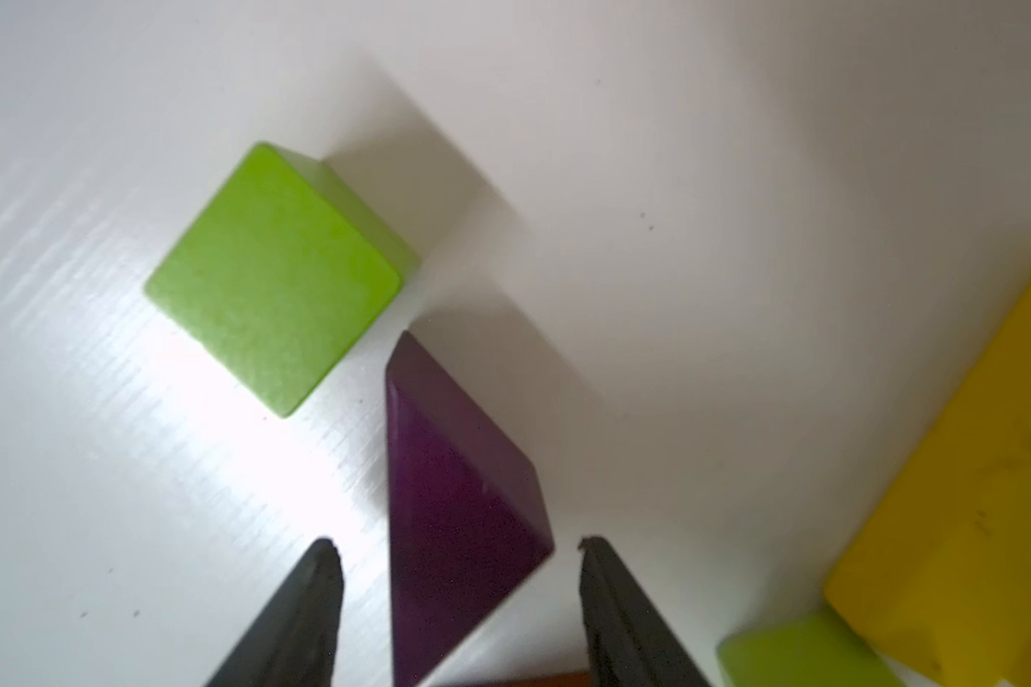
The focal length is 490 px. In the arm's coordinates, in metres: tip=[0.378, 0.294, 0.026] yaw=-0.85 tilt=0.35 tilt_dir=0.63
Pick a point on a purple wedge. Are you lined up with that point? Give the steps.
Purple wedge: pixel (455, 512)
Going straight down, the gripper lands at: (456, 570)
Gap right in the image ~ 0.000 m
Gap up in the image ~ 0.016 m
Image right, in the arm's axes = (cos(yaw), sin(yaw)) = (cos(-0.85), sin(-0.85)) = (0.660, -0.751)
Image up, in the arm's axes = (-sin(yaw), cos(yaw)) = (0.751, 0.660)
Move = gap right * image right + gap up * image up = 0.000 * (0.660, -0.751) + 0.016 * (0.751, 0.660) = (0.012, 0.011) m
Goal = tip + move = (0.378, 0.294) + (0.012, 0.011) = (0.390, 0.305) m
Distance to move = sqrt(0.012**2 + 0.011**2) = 0.016 m
Lined up (within 0.02 m)? 0.016 < 0.02, so yes
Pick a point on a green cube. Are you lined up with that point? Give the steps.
Green cube: pixel (271, 278)
Going straight down, the gripper lands at: (456, 570)
Gap right in the image ~ -0.029 m
Gap up in the image ~ 0.053 m
Image right, in the arm's axes = (cos(yaw), sin(yaw)) = (cos(-0.85), sin(-0.85)) = (0.660, -0.751)
Image up, in the arm's axes = (-sin(yaw), cos(yaw)) = (0.751, 0.660)
Move = gap right * image right + gap up * image up = -0.029 * (0.660, -0.751) + 0.053 * (0.751, 0.660) = (0.021, 0.057) m
Goal = tip + move = (0.378, 0.294) + (0.021, 0.057) = (0.399, 0.351) m
Distance to move = sqrt(0.021**2 + 0.057**2) = 0.061 m
Lined up (within 0.02 m)? 0.061 >= 0.02, so no
